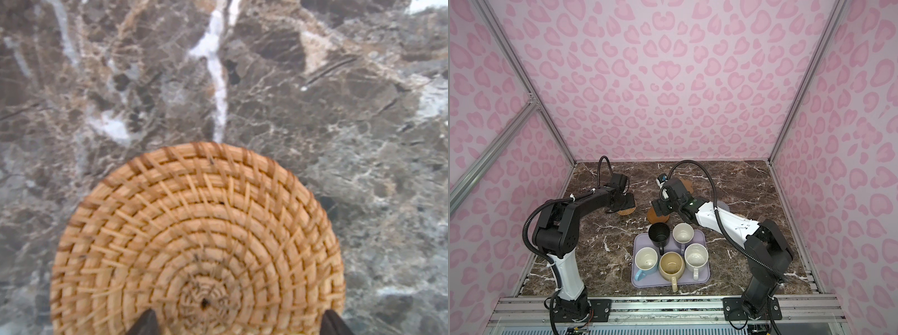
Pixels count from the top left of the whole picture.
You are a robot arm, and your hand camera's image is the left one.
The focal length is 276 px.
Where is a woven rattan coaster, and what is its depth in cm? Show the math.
Position in the image: (195, 247)
Edge pixels: (52, 278), (343, 278)
Apparent size = 343 − 52 = 291 px
Real size ≈ 10.4 cm
Distance = focal length × real size / apparent size = 276 × 10.4 / 291 = 9.9 cm
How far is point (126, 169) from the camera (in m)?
0.10
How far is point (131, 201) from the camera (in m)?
0.10
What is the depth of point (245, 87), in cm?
10.3
